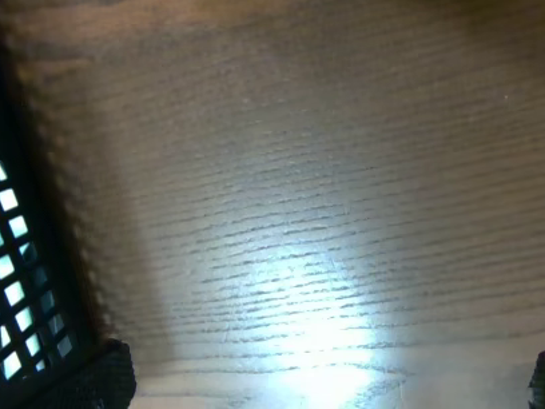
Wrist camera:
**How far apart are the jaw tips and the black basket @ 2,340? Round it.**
15 centimetres.

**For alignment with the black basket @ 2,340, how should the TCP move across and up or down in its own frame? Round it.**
13 centimetres left and 4 centimetres down.

